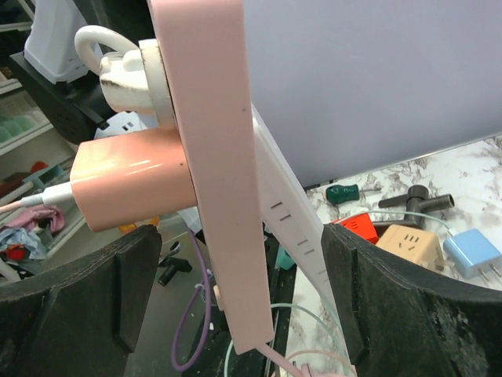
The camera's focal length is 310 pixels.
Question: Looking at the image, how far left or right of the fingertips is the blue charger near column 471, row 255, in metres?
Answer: Right: 0.251 m.

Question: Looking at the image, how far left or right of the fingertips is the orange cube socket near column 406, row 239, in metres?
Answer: Right: 0.189 m.

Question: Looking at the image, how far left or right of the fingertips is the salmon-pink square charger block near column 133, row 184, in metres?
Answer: Left: 0.038 m.

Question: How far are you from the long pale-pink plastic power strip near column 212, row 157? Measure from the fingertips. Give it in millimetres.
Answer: ~46 mm.

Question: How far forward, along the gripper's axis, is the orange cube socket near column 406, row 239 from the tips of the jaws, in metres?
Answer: ~0.106 m.

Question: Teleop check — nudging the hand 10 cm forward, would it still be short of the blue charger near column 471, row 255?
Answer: No.

